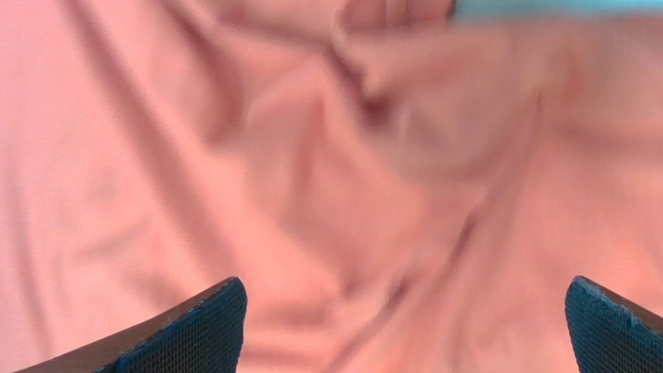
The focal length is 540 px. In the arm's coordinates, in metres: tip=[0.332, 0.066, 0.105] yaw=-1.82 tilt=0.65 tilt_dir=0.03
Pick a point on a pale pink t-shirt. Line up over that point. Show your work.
Pale pink t-shirt: at (201, 106)
Where the gripper would land: (454, 205)
Error right in the image ≈ -0.119 m
Error up in the image ≈ 0.043 m
Image right, in the arm's axes = (cos(yaw), sin(yaw)) = (cos(-1.82), sin(-1.82)) = (-0.247, -0.969)
Image up, in the arm's axes = (-sin(yaw), cos(yaw)) = (0.969, -0.247)
Move = error right × image right + error up × image up = -0.119 × (-0.247, -0.969) + 0.043 × (0.969, -0.247) = (0.071, 0.105) m
Target = tip + move = (0.332, 0.066) + (0.071, 0.105) = (0.403, 0.171) m
Length of the move = √(0.071² + 0.105²) = 0.127 m
Lined up before moving (within 0.02 m)? 0.127 ≥ 0.02, so no
